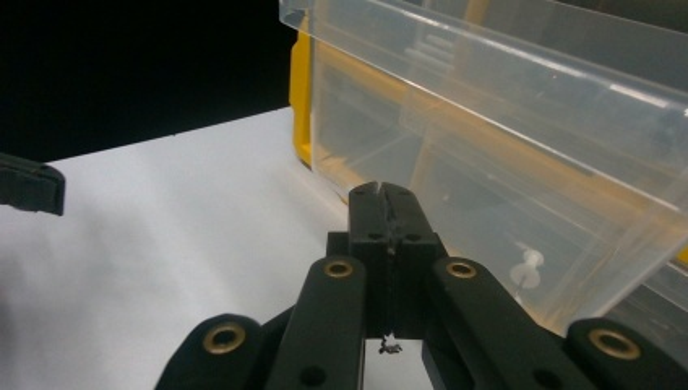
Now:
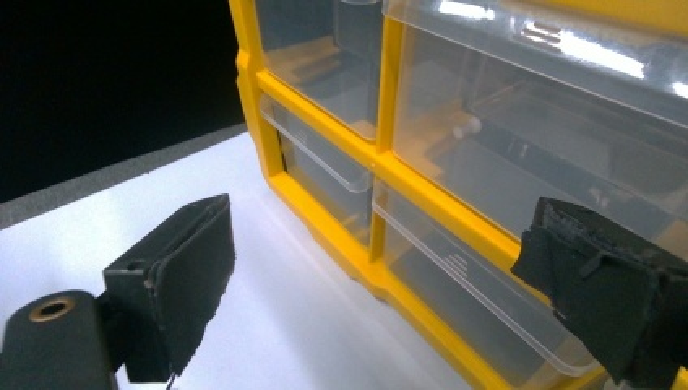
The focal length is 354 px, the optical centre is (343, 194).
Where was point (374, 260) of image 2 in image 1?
hidden
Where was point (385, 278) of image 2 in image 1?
hidden
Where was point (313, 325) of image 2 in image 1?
hidden
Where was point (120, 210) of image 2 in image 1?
[149, 164]
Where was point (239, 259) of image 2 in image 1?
[274, 212]
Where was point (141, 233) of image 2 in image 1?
[174, 184]
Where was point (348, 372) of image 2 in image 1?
hidden
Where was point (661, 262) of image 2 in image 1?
on the gripper
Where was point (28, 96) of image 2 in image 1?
out of view
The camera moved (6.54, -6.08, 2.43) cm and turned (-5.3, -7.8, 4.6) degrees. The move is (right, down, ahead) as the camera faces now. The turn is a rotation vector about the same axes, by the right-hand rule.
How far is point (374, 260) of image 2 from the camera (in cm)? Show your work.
Match in image 1: hidden, so can't triangulate
Depth by eye ~ 24.1 cm
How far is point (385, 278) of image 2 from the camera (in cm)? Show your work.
Match in image 1: hidden, so can't triangulate
Depth by eye ~ 23.5 cm
